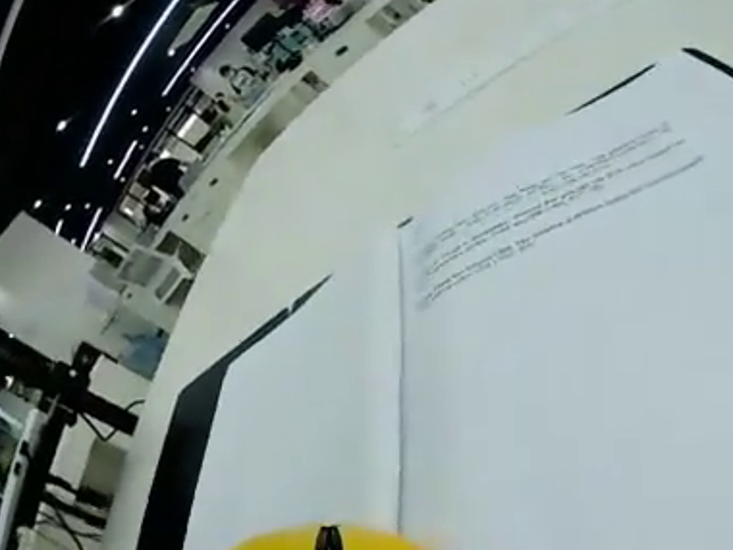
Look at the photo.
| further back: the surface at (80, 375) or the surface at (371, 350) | The surface at (80, 375). |
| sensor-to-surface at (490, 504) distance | 9 cm. |
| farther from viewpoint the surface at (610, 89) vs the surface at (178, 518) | The surface at (178, 518). |
